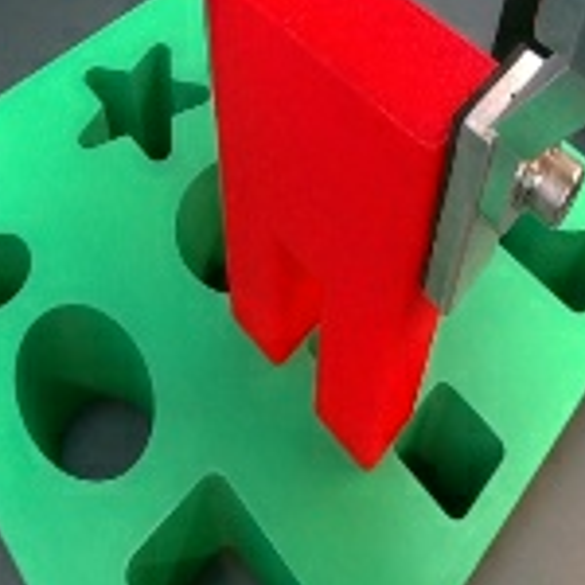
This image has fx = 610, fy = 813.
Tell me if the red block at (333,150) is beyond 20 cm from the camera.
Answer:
No.
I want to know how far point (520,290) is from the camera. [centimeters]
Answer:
22 cm.
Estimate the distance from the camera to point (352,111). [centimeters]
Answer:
12 cm.
